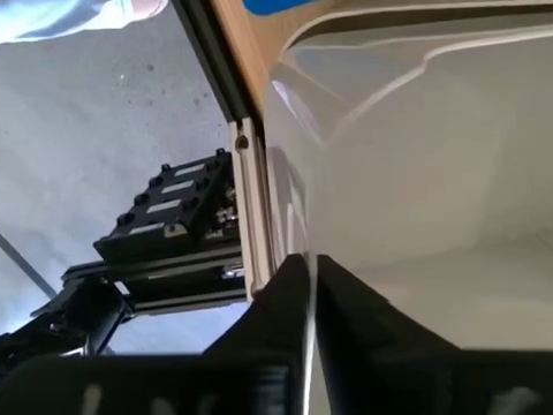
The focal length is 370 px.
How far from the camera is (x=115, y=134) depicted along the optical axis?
1.376 metres

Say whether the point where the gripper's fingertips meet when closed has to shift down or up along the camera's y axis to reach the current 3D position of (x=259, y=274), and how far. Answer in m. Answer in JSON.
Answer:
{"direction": "down", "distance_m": 0.031}

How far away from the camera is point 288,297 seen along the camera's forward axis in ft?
0.247

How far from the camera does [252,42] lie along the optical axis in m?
0.262

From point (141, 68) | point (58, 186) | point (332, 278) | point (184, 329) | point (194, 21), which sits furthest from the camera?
point (184, 329)

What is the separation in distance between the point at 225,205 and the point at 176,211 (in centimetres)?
5.8

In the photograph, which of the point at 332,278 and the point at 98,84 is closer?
the point at 332,278

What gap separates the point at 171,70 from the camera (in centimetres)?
121.0

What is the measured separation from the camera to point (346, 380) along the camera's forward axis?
0.070 m

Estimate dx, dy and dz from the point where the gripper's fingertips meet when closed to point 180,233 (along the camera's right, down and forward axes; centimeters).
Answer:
(-11.1, 0.8, 27.9)

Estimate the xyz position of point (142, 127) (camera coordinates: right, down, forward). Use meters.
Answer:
(-0.484, -0.289, 1.343)

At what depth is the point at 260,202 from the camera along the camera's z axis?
0.288 meters

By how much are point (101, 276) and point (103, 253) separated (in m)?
0.026

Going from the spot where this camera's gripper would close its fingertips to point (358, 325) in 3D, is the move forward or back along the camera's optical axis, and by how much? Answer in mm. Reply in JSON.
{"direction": "back", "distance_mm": 44}

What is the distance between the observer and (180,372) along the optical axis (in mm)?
35

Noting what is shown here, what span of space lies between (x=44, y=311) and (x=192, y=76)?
3.232 feet

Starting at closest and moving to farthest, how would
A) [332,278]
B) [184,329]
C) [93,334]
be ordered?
1. [332,278]
2. [93,334]
3. [184,329]

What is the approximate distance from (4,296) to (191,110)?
1731 millimetres

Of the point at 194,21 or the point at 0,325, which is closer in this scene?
the point at 194,21

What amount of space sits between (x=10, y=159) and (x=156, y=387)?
1.843 metres

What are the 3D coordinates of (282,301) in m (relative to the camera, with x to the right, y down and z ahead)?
(0.001, 0.018, 0.073)

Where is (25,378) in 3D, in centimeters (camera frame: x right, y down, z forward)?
(-2.4, 1.6, 3.5)

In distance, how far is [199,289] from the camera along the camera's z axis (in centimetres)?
40.6

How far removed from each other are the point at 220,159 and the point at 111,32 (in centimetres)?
93.0

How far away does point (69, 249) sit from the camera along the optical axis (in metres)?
1.789

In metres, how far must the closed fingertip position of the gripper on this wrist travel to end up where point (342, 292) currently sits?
0.032

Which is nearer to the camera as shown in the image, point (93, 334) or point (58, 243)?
point (93, 334)
